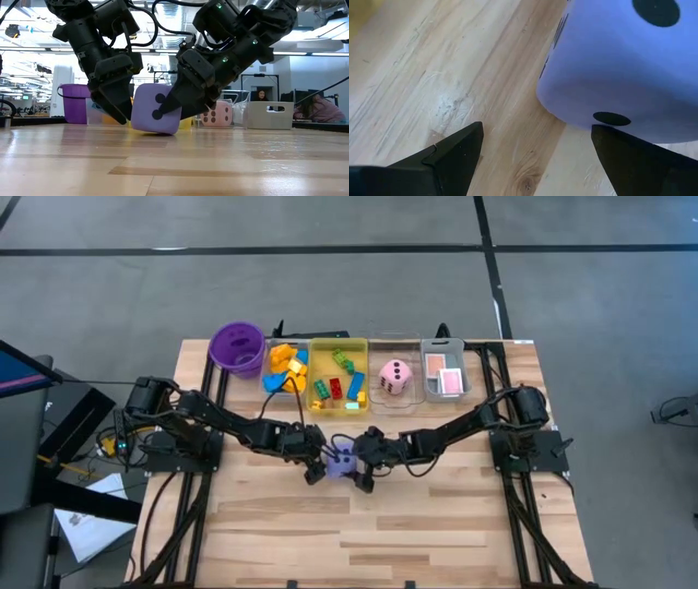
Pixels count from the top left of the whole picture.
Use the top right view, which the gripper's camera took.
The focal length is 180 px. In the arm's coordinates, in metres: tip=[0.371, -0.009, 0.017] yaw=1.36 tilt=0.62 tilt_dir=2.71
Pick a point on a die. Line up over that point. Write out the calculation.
Die: at (621, 65)
Going straight down, the gripper lands at: (532, 133)
Offset right in the image ≈ 0.013 m
Offset up in the image ≈ 0.016 m
Image right, in the arm's axes = (cos(yaw), sin(yaw)) = (cos(1.36), sin(1.36)) = (0.209, 0.978)
Image up, in the arm's axes = (-sin(yaw), cos(yaw)) = (-0.978, 0.209)
Move = offset right · image right + offset up · image up = 0.013 · (0.209, 0.978) + 0.016 · (-0.978, 0.209) = (-0.013, 0.016) m
New position = tip + move = (0.371, -0.009) + (-0.013, 0.016) = (0.358, 0.007) m
Length of the move = √((-0.013)² + 0.016²) = 0.021 m
Lined up already (within 0.02 m)? 0.021 ≥ 0.02, so no
